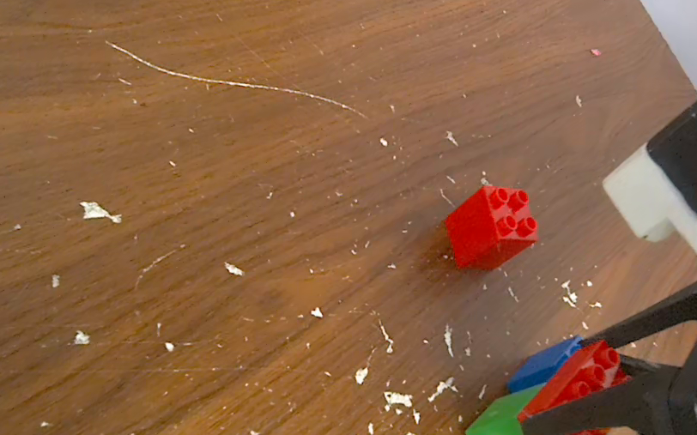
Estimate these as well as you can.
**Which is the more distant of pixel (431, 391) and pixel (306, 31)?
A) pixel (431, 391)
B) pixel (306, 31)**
B

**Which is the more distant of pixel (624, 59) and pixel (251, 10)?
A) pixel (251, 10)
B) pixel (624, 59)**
B

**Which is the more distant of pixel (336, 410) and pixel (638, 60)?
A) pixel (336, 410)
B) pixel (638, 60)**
B

